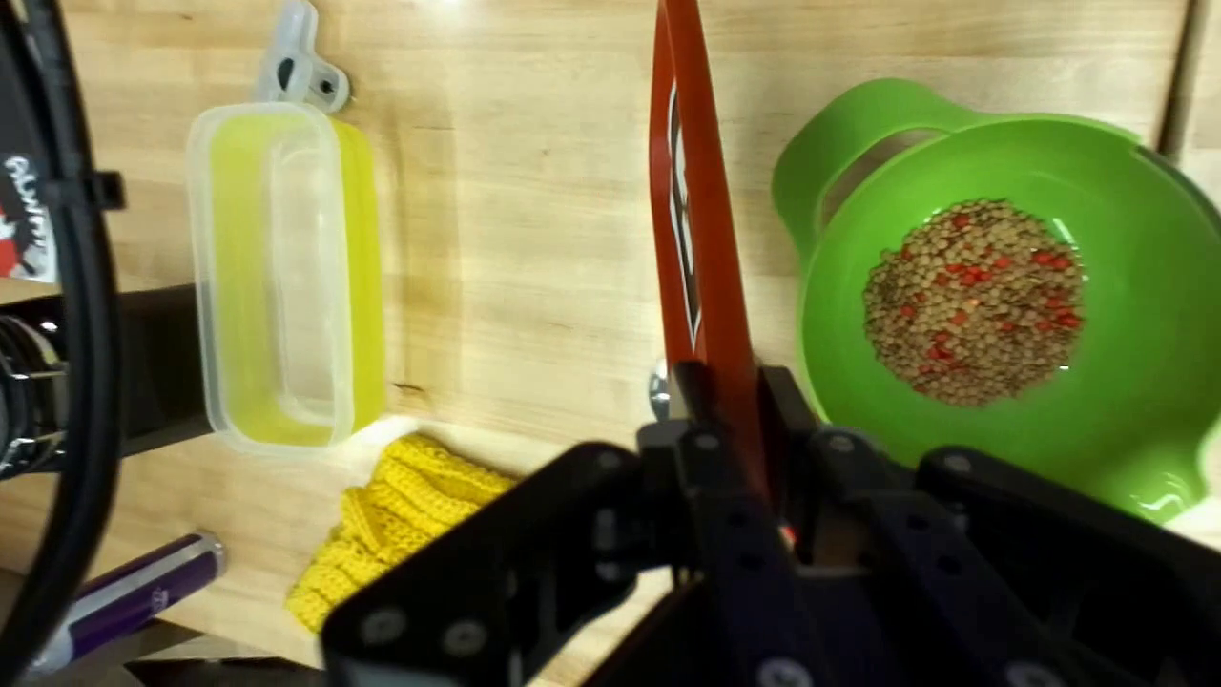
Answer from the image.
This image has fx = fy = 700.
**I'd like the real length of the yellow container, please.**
The estimated length of the yellow container is 23 centimeters.

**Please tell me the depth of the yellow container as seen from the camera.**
The camera's distance to the yellow container comes out to 53 centimeters.

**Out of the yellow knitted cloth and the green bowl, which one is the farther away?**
When the yellow knitted cloth and the green bowl are compared by camera distance, the farther is the yellow knitted cloth.

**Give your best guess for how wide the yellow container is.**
In reality, the yellow container is 13 centimeters wide.

